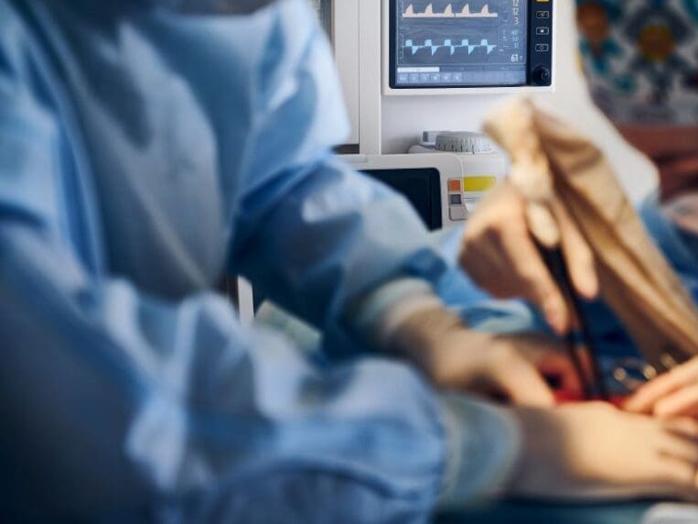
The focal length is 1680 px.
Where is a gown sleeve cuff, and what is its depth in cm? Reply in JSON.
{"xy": [477, 449], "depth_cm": 128.4}
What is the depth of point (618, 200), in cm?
147.8
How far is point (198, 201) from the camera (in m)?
1.41
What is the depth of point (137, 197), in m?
1.35
